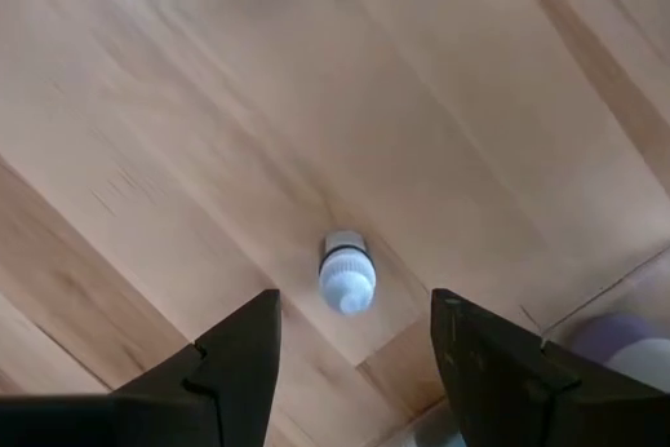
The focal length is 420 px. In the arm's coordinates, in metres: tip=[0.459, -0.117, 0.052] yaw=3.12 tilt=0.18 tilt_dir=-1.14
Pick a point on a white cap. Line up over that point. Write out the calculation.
White cap: at (346, 271)
Where the gripper would land: (359, 288)
Error right in the picture ≈ -0.004 m
Error up in the picture ≈ 0.004 m
Picture right, in the arm's axes = (cos(yaw), sin(yaw)) = (cos(3.12), sin(3.12)) = (-1.000, 0.022)
Picture up, in the arm's axes = (-sin(yaw), cos(yaw)) = (-0.022, -1.000)
Move = error right * picture right + error up * picture up = -0.004 * (-1.000, 0.022) + 0.004 * (-0.022, -1.000) = (0.004, -0.004) m
New position = tip + move = (0.459, -0.117) + (0.004, -0.004) = (0.463, -0.121) m
Distance to move = sqrt(0.004^2 + (-0.004)^2) = 0.006 m
Lined up before the move (within 0.02 m)? 0.006 < 0.02, so yes
